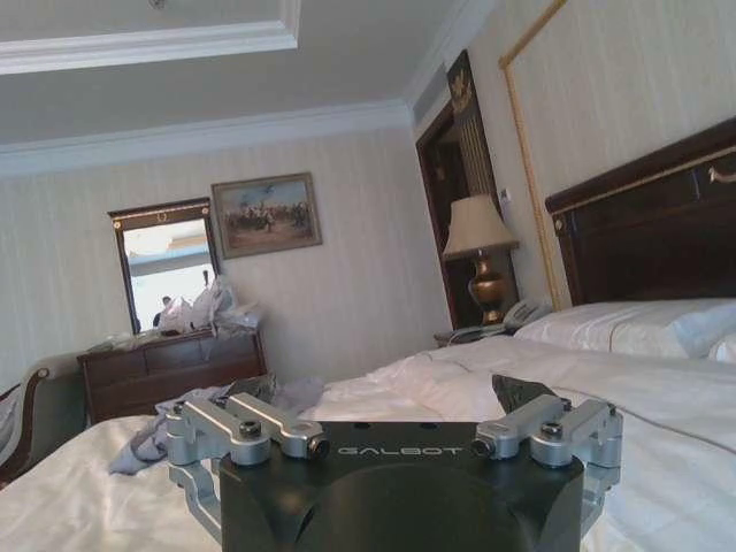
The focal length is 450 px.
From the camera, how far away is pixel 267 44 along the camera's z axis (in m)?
2.751

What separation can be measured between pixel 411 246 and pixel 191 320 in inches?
73.20

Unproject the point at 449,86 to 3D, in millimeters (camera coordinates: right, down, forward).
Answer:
(588, -1304, 3048)

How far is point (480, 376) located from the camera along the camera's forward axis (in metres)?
1.059

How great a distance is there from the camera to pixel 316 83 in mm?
3345

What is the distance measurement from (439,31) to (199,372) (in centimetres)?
278.1

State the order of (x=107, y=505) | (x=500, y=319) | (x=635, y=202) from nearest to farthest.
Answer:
(x=107, y=505), (x=635, y=202), (x=500, y=319)

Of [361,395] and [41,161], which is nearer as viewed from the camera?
[361,395]

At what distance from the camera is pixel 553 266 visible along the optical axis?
2.283 meters

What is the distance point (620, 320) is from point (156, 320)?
2990 mm

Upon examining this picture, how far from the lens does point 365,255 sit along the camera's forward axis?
3803 mm

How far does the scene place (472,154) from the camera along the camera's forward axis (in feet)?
9.591

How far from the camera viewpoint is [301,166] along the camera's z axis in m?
3.768

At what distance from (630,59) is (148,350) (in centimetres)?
304.8

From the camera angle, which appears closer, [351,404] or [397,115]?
[351,404]

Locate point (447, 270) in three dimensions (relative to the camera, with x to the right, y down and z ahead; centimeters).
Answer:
(72.3, -6.7, 382.0)

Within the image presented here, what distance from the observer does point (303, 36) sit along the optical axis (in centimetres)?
271.7

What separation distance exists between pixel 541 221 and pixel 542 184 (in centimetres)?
18.9

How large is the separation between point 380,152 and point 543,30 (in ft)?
6.447

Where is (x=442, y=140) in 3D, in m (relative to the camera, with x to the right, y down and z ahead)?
(0.657, -1.138, 3.712)

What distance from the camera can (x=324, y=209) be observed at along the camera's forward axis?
12.385 ft

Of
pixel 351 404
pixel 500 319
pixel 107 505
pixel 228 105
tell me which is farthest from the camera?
pixel 228 105
